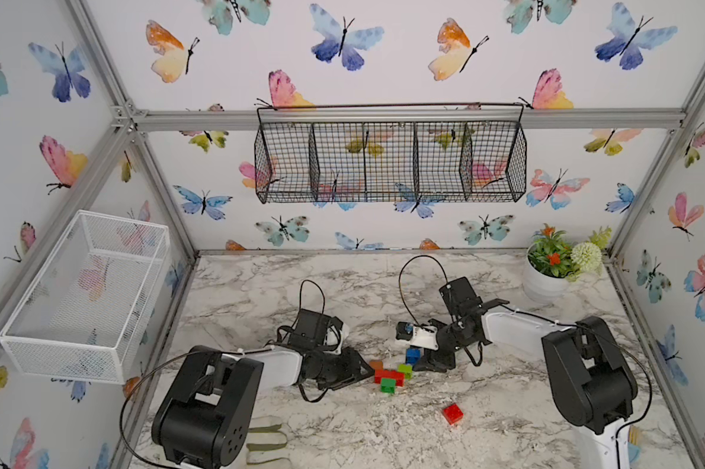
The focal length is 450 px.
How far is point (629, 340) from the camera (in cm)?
105.8
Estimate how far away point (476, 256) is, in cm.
122.8
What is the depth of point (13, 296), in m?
0.63
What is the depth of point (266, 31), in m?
0.84
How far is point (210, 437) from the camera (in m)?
0.50
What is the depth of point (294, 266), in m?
1.21
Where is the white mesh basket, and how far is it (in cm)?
(93, 297), 88.0 cm
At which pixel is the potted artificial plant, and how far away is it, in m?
(554, 263), 1.008 m
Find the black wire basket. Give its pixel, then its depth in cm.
(323, 153), 100.2 cm
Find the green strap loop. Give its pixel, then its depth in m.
(262, 446), 0.890 m
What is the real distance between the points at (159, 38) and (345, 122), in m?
0.38
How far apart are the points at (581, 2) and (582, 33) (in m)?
0.06
